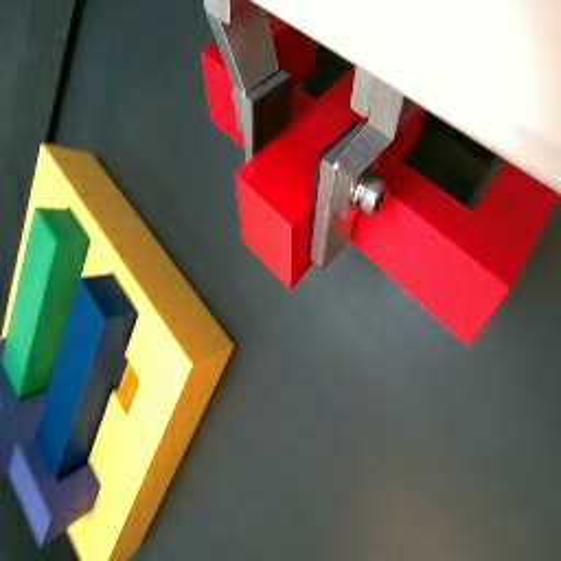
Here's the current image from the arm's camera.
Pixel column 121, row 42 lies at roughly thirteen inches from the camera.
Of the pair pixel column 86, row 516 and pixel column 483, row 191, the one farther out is pixel column 86, row 516.
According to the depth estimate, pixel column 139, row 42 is thirteen inches from the camera.
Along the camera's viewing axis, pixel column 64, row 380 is eleven inches out.
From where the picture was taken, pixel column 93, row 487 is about twelve inches away.
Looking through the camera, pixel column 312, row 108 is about six inches away.
